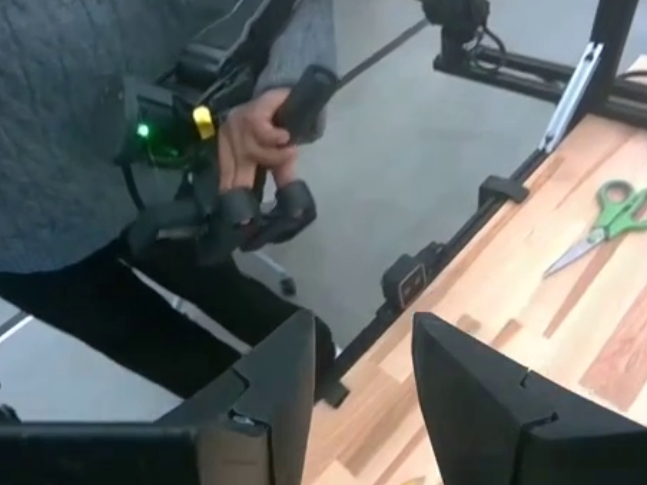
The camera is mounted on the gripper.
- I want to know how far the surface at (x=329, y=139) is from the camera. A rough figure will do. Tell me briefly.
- The range from the camera to the surface at (x=329, y=139) is 220cm.
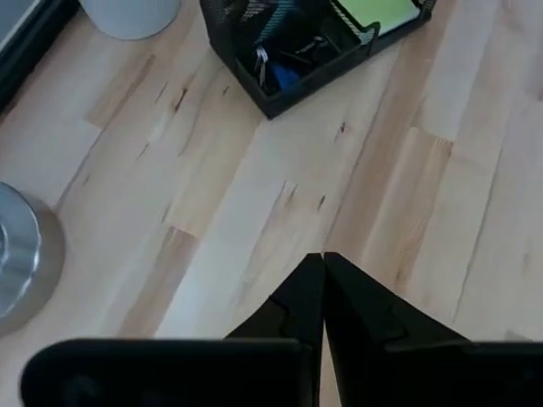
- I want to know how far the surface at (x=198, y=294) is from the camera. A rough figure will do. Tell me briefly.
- The range from the camera to the surface at (x=198, y=294) is 31cm.
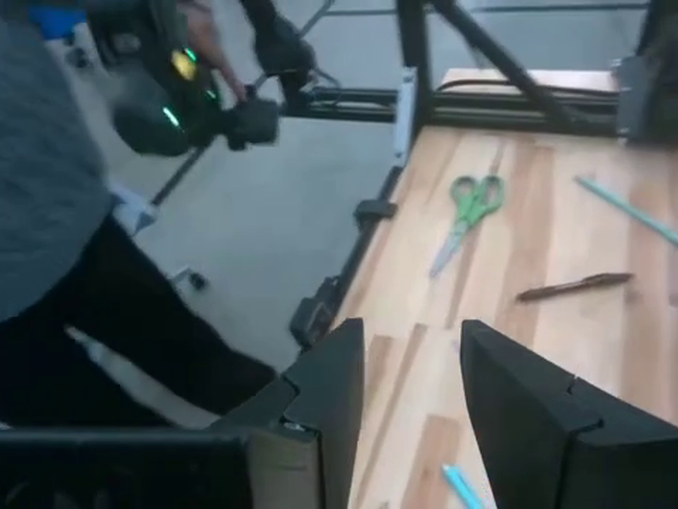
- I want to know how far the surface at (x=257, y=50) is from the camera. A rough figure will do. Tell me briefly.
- The range from the camera to the surface at (x=257, y=50) is 78cm.
